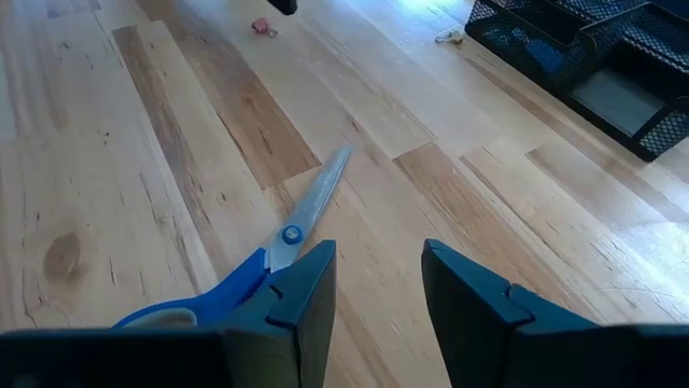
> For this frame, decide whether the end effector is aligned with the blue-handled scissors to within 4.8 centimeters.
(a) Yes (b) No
(b)
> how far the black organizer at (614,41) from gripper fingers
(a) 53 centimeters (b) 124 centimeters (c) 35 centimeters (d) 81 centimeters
(c)
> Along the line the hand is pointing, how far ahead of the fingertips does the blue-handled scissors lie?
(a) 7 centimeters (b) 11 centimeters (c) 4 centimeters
(c)
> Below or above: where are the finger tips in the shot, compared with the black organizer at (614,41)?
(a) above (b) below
(b)
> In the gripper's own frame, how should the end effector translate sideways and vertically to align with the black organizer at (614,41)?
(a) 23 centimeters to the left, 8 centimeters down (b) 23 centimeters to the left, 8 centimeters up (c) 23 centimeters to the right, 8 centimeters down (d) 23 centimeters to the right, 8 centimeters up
(d)
